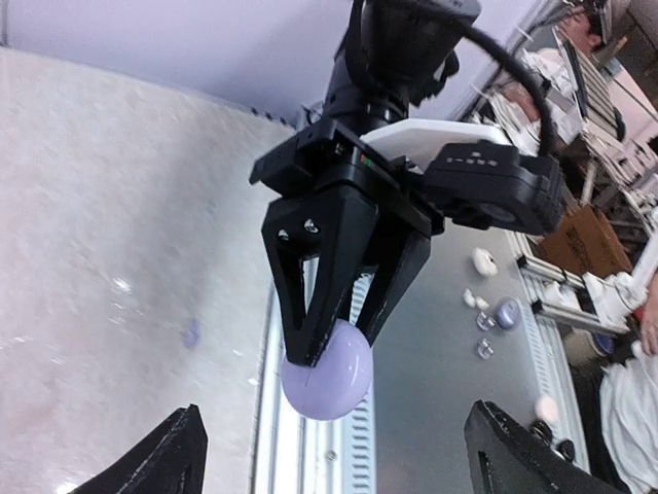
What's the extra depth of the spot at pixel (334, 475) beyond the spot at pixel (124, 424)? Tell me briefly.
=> Just about 52 mm.
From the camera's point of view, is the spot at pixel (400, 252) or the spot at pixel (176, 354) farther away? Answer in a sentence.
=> The farther one is the spot at pixel (176, 354).
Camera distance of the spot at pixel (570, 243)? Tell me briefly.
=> Maybe 2364 mm.
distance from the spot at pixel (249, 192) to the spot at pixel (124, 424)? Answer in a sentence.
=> I'd say 340 mm.
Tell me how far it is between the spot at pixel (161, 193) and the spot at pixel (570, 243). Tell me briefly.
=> 2817 mm
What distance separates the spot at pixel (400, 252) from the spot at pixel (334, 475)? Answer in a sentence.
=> The distance is about 269 mm.
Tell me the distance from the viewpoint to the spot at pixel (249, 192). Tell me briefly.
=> Roughly 499 mm from the viewpoint.
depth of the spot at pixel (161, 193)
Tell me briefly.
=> Roughly 432 mm from the viewpoint.
